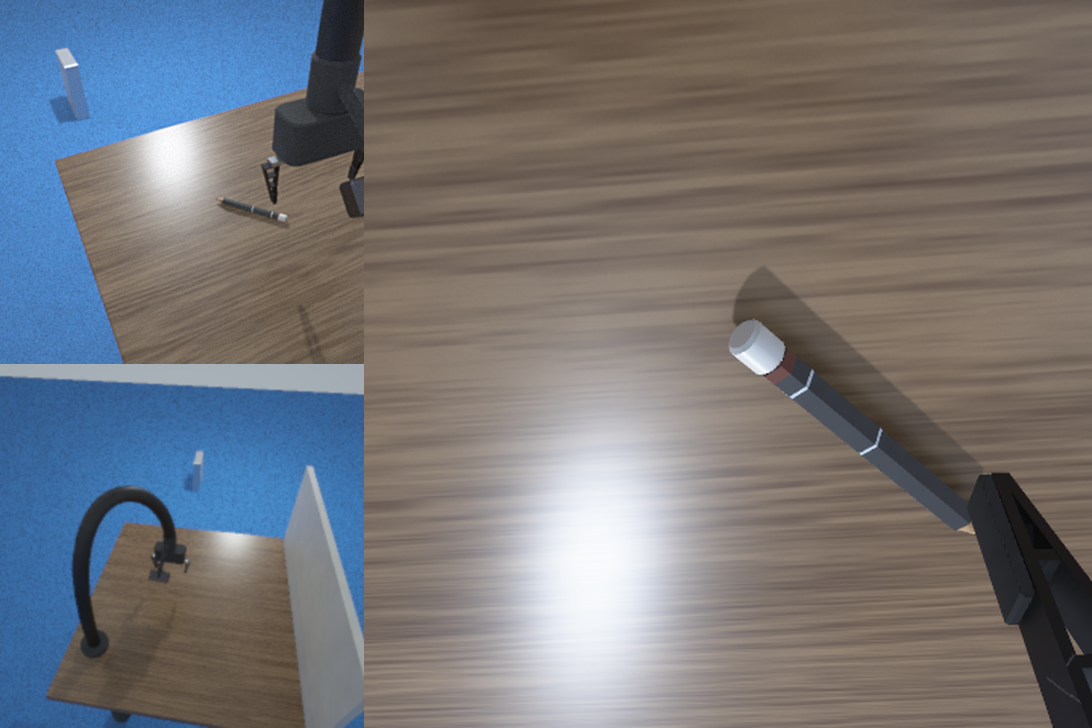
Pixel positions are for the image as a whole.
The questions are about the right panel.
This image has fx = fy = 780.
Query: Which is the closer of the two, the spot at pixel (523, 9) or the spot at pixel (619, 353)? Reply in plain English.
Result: Of the spot at pixel (619, 353) and the spot at pixel (523, 9), the one nearer the lens is the spot at pixel (523, 9).
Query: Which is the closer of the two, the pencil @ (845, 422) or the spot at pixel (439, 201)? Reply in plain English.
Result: Of the spot at pixel (439, 201) and the pencil @ (845, 422), the one nearer the lens is the spot at pixel (439, 201).
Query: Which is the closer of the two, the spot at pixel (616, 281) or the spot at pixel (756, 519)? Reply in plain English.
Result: Of the spot at pixel (756, 519) and the spot at pixel (616, 281), the one nearer the lens is the spot at pixel (616, 281).
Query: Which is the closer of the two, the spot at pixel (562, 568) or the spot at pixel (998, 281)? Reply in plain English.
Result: Of the spot at pixel (998, 281) and the spot at pixel (562, 568), the one nearer the lens is the spot at pixel (998, 281).
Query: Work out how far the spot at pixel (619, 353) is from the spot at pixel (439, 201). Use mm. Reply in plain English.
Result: The spot at pixel (619, 353) and the spot at pixel (439, 201) sit about 53 millimeters from each other.
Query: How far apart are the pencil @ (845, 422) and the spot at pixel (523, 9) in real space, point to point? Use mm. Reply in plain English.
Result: In the real scene, the pencil @ (845, 422) and the spot at pixel (523, 9) are separated by 113 millimeters, point to point.
